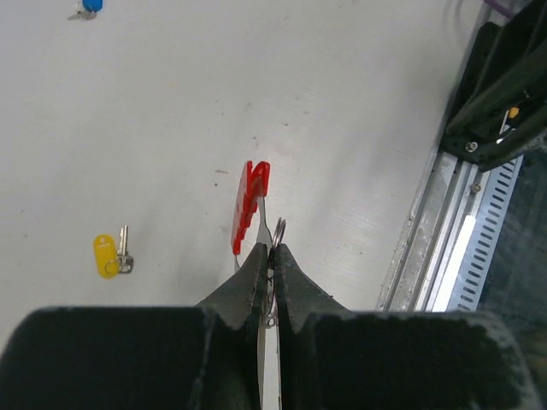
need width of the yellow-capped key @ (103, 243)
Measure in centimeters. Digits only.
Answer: 2.2
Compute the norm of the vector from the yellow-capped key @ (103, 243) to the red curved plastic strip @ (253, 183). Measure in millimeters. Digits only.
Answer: 252
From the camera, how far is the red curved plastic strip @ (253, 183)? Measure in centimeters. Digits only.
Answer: 19.2
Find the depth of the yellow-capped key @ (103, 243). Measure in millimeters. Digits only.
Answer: 365
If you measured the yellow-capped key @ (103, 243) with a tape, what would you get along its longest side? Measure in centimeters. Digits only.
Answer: 4.8
